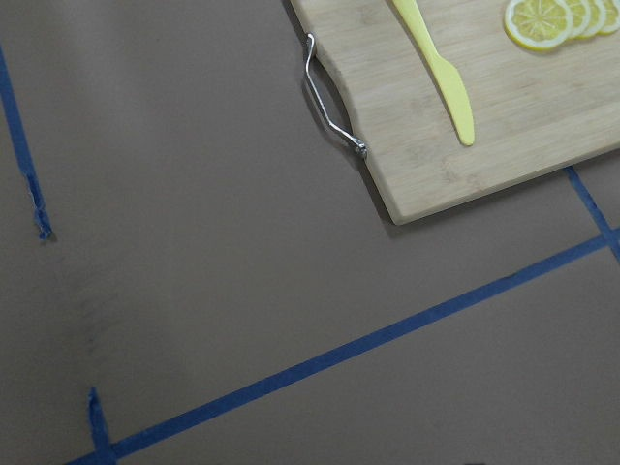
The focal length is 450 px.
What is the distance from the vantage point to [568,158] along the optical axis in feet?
1.186

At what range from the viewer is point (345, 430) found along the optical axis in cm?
29.7

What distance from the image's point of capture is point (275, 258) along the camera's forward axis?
1.062 feet

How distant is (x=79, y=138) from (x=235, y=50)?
0.459 feet

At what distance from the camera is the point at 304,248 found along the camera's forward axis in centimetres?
32.8

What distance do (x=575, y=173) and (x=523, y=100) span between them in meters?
0.076

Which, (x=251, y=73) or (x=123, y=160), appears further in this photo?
(x=251, y=73)

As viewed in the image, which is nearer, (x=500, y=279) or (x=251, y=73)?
(x=500, y=279)

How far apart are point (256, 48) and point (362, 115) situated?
0.351ft

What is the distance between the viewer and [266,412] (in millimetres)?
294

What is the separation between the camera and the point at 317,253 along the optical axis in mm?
328

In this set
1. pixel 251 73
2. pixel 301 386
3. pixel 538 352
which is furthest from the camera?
pixel 251 73

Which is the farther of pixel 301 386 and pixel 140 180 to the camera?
pixel 140 180

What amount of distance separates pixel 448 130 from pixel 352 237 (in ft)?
0.386

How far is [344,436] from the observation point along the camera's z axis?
0.295m

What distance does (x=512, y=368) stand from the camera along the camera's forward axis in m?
0.321

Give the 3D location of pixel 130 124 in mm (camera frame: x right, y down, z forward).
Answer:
(-136, -84, 340)

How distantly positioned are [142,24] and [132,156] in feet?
0.390

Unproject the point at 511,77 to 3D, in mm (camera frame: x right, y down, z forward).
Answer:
(169, -133, 379)

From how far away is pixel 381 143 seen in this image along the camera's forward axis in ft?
1.138

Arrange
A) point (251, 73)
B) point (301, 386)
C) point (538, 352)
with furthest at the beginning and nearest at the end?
1. point (251, 73)
2. point (538, 352)
3. point (301, 386)

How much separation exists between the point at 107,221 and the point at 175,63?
0.139m

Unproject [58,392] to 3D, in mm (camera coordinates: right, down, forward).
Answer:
(-158, 99, 282)
